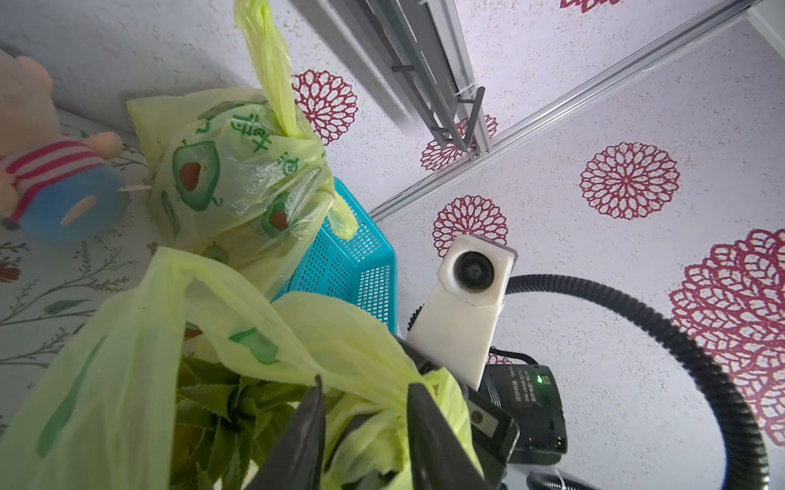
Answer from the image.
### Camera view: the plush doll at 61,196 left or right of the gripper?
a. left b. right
a.

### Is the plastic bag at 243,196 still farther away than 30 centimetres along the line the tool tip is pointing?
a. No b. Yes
a.

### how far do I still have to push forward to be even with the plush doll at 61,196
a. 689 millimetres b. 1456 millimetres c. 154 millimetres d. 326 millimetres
c.

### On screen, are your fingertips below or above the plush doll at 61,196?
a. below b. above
a.

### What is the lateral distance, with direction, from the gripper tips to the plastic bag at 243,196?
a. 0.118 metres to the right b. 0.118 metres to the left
b.

